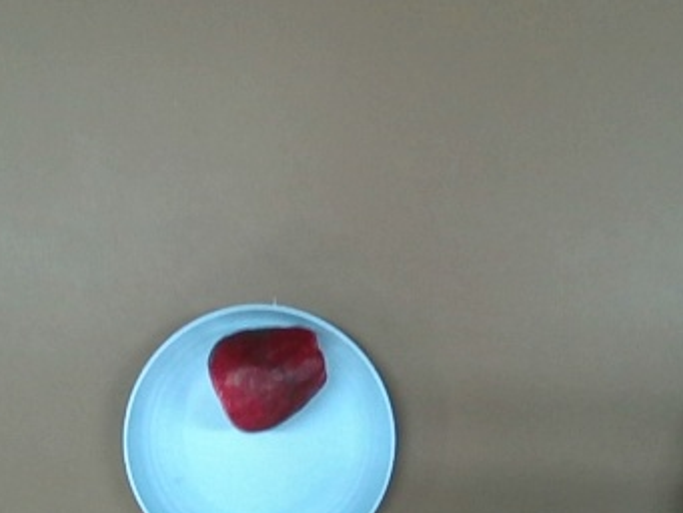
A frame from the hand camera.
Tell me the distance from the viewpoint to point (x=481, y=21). Approx. 61.4 centimetres.
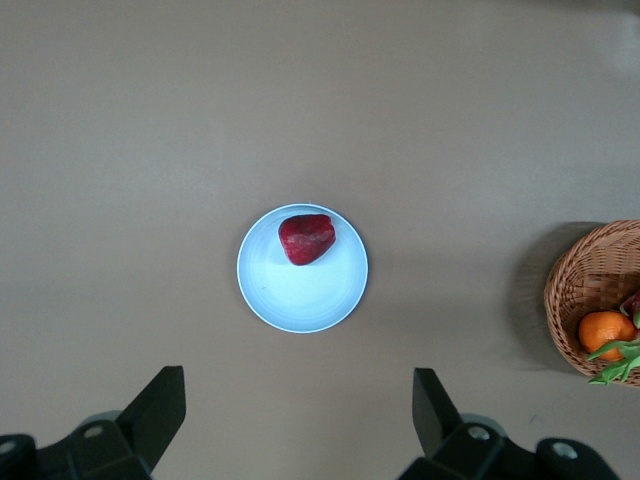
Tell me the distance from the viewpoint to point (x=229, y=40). Approx. 58.7 centimetres.
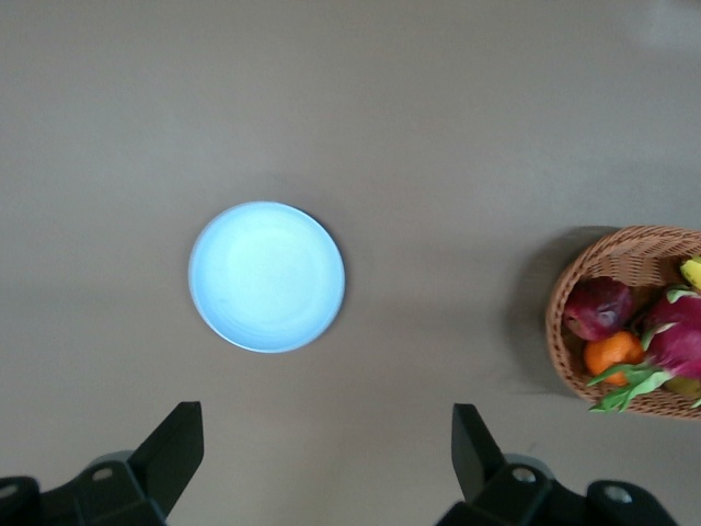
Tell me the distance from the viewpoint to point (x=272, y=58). Approx. 53.8 centimetres.
